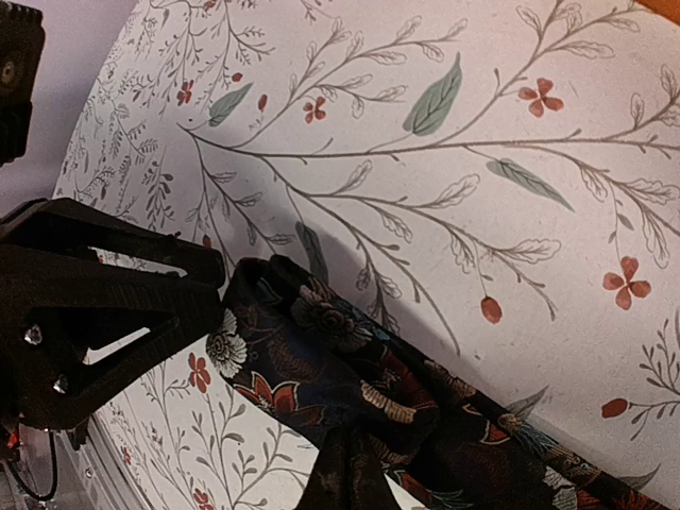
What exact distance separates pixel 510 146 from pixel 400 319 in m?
0.07

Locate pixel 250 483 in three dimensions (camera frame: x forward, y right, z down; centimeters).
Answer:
(14.0, -4.2, 10.6)

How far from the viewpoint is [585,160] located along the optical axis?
0.09 meters

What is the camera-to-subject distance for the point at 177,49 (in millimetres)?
212

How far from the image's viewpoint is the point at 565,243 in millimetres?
90

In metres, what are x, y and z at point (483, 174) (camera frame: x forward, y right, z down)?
(0.105, 0.044, -0.024)

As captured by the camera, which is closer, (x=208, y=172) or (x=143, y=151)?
(x=208, y=172)

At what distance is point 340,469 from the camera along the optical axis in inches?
2.77

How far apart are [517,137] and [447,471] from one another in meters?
0.10

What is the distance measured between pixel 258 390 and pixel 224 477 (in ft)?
0.30

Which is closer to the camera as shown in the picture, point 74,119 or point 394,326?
point 394,326

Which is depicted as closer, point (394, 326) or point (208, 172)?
point (394, 326)

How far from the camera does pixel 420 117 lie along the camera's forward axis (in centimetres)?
11.7

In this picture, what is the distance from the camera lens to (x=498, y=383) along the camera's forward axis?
3.78 inches

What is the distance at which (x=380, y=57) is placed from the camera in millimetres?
127

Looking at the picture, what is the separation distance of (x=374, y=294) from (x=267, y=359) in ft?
0.14

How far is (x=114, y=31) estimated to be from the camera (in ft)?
1.11

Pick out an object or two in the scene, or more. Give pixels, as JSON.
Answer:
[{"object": "tie", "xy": [351, 361]}]
